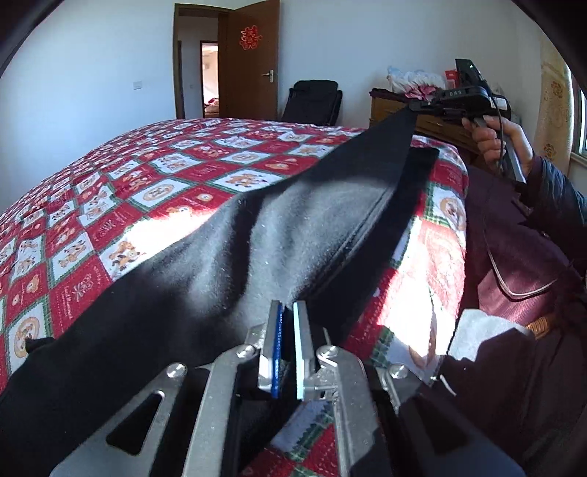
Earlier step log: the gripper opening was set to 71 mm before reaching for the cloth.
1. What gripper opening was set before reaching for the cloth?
The gripper opening was set to 71 mm.
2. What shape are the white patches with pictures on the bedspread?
Roughly square
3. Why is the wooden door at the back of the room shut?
It isn't shut; it's standing open.
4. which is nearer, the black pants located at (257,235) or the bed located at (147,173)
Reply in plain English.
Between the black pants located at (257,235) and the bed located at (147,173), the lens is nearest to the black pants.
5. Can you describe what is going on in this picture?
A pair of black pants is stretched out over a bed with a red and white patterned cover. A gripper in the foreground is at the near part of the garment, while a hand on the right holds another gripper device at the far end. Behind the bed are pale walls, an open wooden door and some furniture.
